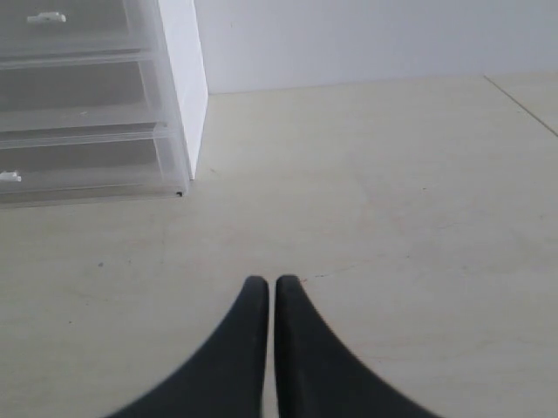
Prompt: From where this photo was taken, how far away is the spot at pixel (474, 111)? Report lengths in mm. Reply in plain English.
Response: From the viewpoint of this photo, the spot at pixel (474, 111) is 562 mm away.

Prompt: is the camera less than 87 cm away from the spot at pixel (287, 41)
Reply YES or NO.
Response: YES

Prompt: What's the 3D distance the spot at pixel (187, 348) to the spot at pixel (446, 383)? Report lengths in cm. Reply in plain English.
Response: The straight-line distance between the spot at pixel (187, 348) and the spot at pixel (446, 383) is 17.1 cm.

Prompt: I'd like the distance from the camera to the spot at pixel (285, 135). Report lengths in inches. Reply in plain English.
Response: The depth of the spot at pixel (285, 135) is 21.3 in.

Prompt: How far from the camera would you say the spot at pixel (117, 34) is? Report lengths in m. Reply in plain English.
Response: From where the picture was taken, the spot at pixel (117, 34) is about 0.374 m away.

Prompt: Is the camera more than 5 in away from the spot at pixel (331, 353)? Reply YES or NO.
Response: NO

